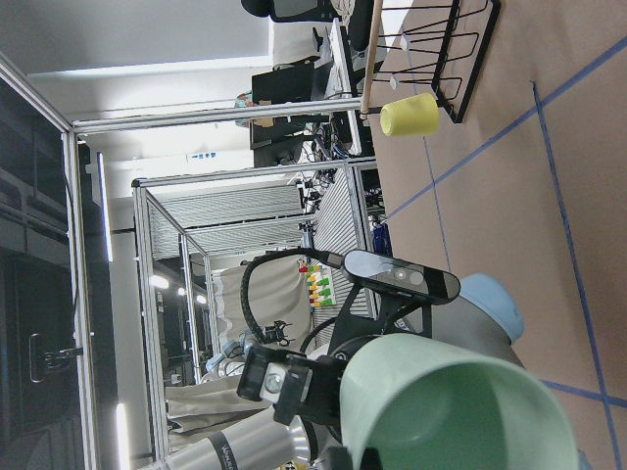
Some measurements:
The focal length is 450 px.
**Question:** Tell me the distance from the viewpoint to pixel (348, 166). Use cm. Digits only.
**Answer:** 209

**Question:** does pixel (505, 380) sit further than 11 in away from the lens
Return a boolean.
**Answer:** false

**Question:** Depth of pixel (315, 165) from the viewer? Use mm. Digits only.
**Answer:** 2089

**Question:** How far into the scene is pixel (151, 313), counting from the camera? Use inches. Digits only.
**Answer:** 73

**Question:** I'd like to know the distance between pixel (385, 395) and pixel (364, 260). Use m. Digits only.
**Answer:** 0.17

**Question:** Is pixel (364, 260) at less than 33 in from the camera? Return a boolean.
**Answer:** true

